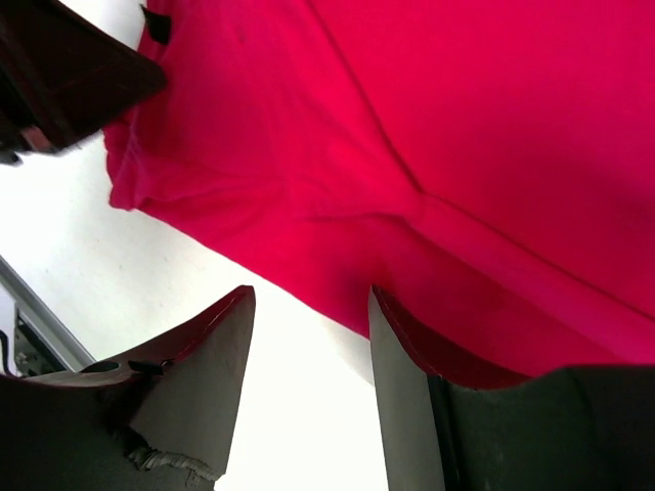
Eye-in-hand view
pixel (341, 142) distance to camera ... 7.9 inches
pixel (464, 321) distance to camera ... 7.4 inches
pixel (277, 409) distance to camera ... 11.0 inches
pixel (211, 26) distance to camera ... 8.9 inches
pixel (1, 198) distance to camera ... 17.1 inches
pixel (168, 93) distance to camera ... 10.1 inches
